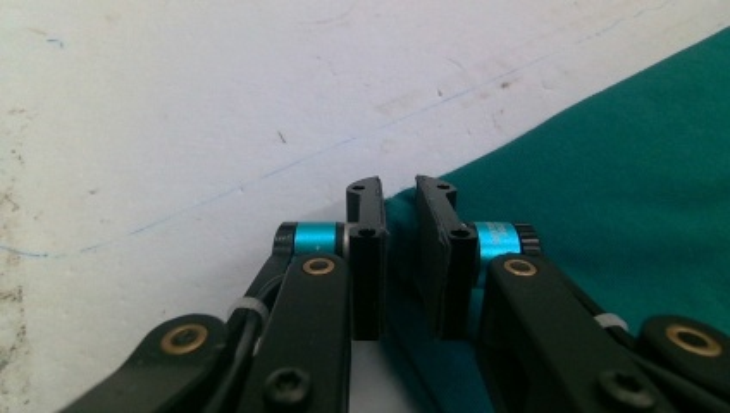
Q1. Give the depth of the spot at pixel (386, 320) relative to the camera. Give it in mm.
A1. 89 mm

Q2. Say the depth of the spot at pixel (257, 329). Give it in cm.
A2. 6.4 cm

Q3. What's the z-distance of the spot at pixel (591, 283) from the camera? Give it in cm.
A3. 9.8 cm

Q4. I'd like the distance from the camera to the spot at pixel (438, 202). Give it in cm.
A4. 8.9 cm

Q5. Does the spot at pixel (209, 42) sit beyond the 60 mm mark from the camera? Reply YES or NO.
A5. YES

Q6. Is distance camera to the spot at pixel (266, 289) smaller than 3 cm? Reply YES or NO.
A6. NO

